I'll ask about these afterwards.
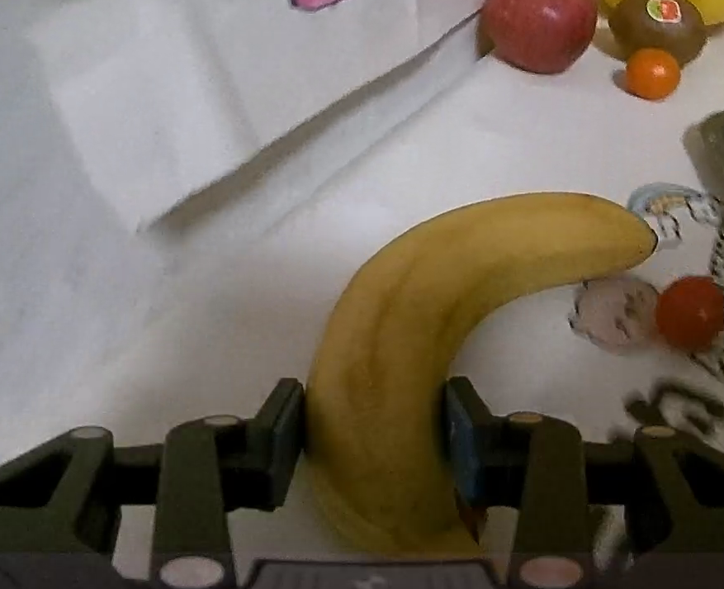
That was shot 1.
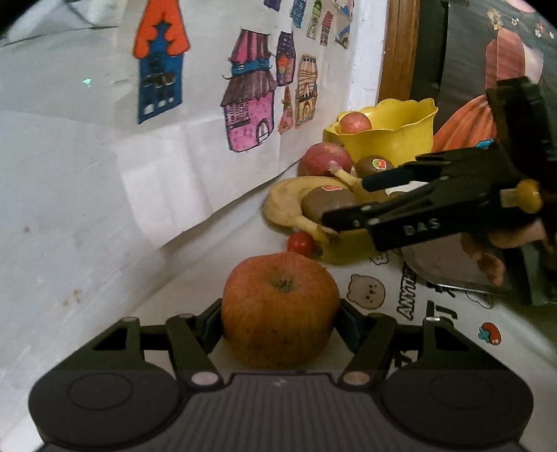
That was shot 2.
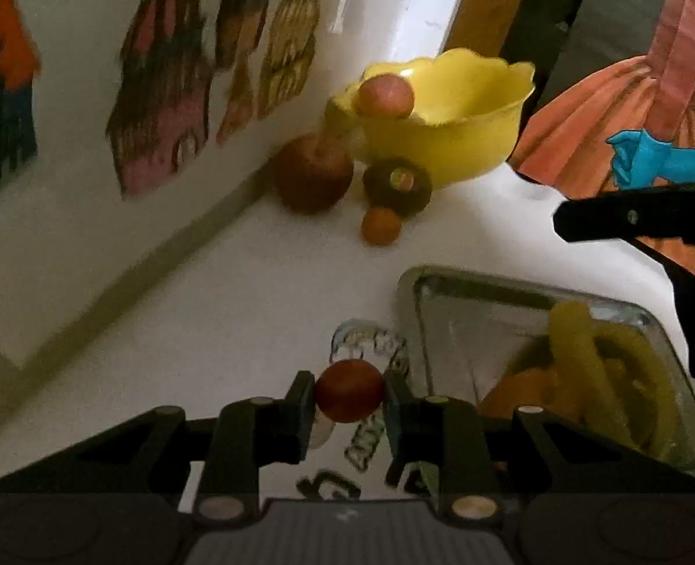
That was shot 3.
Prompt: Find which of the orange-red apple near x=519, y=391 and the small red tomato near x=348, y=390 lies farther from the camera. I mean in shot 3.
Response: It's the orange-red apple.

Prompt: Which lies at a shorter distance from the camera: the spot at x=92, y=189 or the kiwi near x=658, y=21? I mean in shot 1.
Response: It's the spot at x=92, y=189.

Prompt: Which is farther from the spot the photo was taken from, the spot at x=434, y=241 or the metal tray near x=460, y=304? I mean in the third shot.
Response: Farther: the spot at x=434, y=241

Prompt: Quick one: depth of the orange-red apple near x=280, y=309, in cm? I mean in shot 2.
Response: About 11.1 cm.

